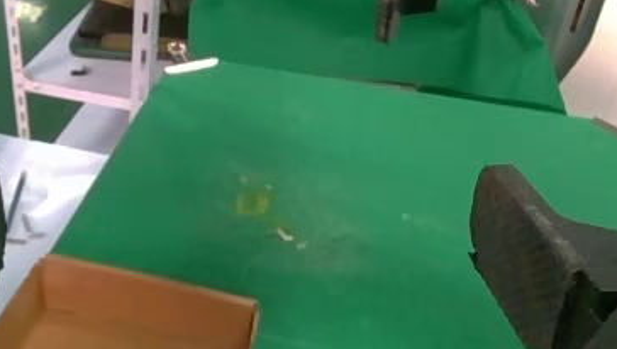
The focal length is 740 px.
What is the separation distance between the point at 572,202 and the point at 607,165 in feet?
0.322

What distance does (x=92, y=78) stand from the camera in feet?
5.678

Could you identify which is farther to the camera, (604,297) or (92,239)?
(92,239)

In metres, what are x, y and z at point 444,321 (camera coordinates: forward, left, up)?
(0.657, -0.111, -0.123)

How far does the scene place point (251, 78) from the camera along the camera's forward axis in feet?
3.108

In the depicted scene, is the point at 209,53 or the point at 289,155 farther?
the point at 209,53

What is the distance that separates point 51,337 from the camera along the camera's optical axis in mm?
562

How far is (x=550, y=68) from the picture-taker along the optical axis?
140.8 cm

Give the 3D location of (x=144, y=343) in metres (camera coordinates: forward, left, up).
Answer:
(0.578, 0.131, -0.134)

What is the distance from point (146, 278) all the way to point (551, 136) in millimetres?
557

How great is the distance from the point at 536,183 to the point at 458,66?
666 millimetres

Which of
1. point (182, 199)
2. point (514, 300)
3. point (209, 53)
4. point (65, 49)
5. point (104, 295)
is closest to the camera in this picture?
point (514, 300)

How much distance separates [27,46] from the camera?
227.5 cm

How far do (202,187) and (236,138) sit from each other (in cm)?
10.1

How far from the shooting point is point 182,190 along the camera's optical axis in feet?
2.434

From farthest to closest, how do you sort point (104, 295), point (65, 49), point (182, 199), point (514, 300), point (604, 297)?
point (65, 49), point (182, 199), point (104, 295), point (514, 300), point (604, 297)

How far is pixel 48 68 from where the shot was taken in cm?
174.3

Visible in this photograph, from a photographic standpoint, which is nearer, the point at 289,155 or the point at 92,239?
the point at 92,239

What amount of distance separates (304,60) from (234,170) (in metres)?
0.709

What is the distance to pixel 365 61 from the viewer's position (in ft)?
4.815

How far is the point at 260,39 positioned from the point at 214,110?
1.924 ft

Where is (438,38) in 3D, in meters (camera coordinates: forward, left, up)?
(1.446, -0.238, 0.260)

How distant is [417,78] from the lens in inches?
58.33
